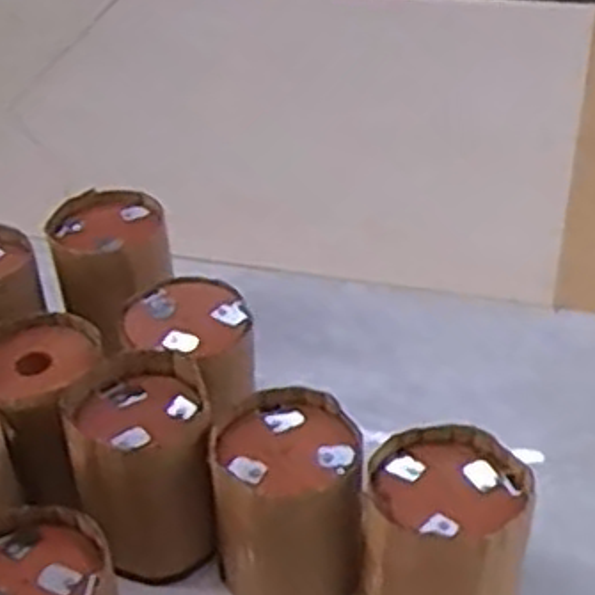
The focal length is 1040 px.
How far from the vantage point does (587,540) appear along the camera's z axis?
2.066 ft

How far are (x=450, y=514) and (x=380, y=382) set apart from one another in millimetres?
243

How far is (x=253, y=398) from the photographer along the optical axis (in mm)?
602

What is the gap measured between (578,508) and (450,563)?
0.168m

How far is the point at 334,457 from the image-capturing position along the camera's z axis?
0.560 m

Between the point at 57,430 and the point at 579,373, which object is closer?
the point at 57,430

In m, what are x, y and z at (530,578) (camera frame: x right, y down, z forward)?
(0.135, 0.163, 0.602)

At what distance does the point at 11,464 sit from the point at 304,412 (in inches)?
6.63

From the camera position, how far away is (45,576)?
50.6cm

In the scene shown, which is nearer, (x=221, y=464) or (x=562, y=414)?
(x=221, y=464)

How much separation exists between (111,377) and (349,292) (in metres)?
0.275

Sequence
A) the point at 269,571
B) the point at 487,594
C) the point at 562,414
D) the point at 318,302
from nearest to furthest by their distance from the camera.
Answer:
the point at 487,594 < the point at 269,571 < the point at 562,414 < the point at 318,302

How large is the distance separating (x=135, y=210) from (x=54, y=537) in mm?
314

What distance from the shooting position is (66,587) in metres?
0.502

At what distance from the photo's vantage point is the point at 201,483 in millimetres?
587

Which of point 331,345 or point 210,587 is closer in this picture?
point 210,587

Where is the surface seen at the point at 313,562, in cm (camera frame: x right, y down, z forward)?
(0.9, 14.9, 57.8)

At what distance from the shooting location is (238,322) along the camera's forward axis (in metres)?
0.665

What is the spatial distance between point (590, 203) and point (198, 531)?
478 millimetres

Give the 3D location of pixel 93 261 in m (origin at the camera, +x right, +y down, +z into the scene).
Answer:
(-0.146, -0.025, 0.735)

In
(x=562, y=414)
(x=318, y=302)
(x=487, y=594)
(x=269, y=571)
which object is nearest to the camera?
(x=487, y=594)

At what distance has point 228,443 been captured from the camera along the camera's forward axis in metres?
0.568

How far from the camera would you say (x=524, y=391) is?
745 millimetres
